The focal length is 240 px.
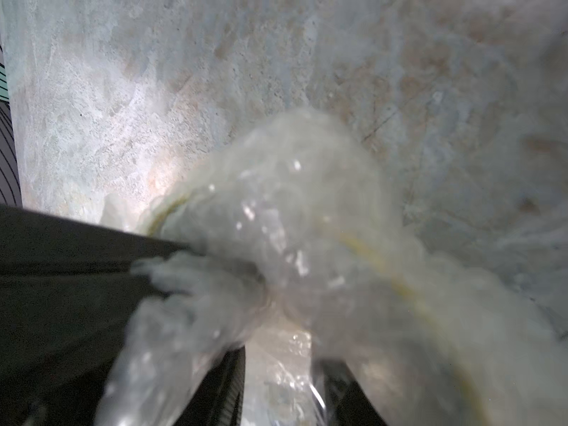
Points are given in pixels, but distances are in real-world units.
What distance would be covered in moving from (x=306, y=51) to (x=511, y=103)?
0.074m

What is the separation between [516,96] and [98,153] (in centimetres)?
28.0

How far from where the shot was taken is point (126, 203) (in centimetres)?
20.0

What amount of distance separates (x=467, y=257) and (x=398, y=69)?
0.068 meters

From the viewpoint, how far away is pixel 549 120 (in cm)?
7.5

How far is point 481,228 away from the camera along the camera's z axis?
0.285 ft

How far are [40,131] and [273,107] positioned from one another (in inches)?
13.80

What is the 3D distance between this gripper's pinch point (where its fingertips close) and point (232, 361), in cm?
1.9

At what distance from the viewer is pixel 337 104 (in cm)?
10.2

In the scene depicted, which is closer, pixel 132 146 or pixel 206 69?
pixel 206 69

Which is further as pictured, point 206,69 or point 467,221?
point 206,69

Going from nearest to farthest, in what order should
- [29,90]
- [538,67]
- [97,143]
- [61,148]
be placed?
[538,67]
[97,143]
[61,148]
[29,90]

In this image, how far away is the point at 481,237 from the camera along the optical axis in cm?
8.7

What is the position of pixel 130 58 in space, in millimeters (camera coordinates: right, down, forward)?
(-111, -105, 165)

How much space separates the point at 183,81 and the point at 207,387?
0.148m

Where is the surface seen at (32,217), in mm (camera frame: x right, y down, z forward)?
(-54, 1, 48)

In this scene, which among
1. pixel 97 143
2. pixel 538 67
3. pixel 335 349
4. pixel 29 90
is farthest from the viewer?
pixel 29 90

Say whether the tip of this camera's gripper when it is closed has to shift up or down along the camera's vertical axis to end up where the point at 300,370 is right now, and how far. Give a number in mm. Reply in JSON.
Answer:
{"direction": "down", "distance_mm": 31}

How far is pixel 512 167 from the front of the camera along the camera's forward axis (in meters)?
0.080

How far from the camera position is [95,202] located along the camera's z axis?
233mm

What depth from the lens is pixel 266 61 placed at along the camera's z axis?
0.113 metres

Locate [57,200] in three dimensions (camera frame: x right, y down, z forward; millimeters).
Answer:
(-297, -15, 295)

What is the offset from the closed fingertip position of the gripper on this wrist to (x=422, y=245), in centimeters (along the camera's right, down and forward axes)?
(5.8, -3.8, 0.1)

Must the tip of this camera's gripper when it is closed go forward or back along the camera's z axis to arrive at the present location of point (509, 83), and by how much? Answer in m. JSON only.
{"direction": "back", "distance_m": 0.018}

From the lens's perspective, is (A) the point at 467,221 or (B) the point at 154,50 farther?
(B) the point at 154,50

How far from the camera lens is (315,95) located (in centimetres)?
10.5
